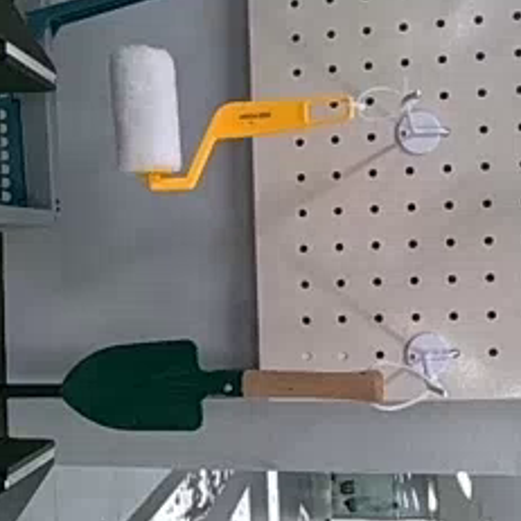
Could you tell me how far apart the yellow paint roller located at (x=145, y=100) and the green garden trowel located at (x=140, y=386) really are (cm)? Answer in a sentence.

The distance is about 18.6cm.

